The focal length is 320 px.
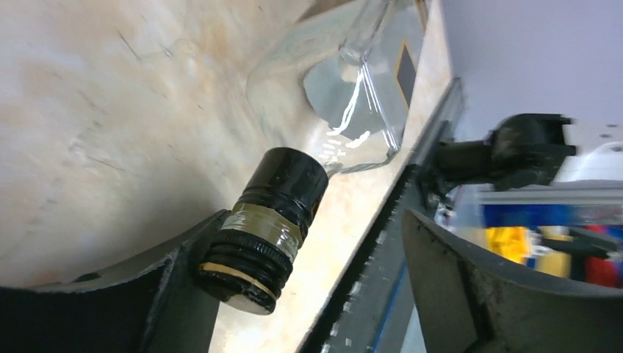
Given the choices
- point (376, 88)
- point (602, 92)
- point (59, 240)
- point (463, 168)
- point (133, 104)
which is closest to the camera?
point (59, 240)

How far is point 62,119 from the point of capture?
0.330 feet

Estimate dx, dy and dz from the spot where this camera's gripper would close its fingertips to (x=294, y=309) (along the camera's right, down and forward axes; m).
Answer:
(-0.013, 0.062, 0.044)

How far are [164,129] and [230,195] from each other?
0.144 ft

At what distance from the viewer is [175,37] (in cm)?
13.5

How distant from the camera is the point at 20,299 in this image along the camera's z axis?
4.3 cm

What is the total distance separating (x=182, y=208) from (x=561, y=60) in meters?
0.737

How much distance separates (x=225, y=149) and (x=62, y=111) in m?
0.065

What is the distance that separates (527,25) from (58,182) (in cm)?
74.8

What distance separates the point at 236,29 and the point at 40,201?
0.116 metres

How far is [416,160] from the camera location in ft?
1.311

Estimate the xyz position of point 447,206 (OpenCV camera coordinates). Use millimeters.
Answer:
(197, 45, 479)

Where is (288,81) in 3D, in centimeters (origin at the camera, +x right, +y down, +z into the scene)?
(-1.2, -4.1, 13.8)

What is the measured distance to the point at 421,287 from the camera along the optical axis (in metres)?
0.121

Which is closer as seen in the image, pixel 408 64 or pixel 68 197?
pixel 68 197

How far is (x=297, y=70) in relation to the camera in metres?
0.134

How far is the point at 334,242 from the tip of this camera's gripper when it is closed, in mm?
91

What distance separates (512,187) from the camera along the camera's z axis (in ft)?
1.306

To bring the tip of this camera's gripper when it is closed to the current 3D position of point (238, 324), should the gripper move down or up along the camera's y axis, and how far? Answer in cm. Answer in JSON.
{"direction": "down", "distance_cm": 5.4}

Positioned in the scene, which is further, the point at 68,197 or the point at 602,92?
the point at 602,92

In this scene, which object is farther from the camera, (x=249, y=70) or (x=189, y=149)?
(x=249, y=70)

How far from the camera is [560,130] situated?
14.68 inches

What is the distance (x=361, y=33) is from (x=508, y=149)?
0.324m

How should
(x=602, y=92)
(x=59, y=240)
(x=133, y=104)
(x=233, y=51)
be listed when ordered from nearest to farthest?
(x=59, y=240) → (x=133, y=104) → (x=233, y=51) → (x=602, y=92)

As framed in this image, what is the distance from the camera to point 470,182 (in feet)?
1.425

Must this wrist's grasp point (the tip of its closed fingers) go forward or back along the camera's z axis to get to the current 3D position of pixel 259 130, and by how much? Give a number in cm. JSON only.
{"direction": "forward", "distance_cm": 2.5}

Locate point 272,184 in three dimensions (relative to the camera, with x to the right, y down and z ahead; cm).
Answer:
(-1.6, 0.3, 11.1)
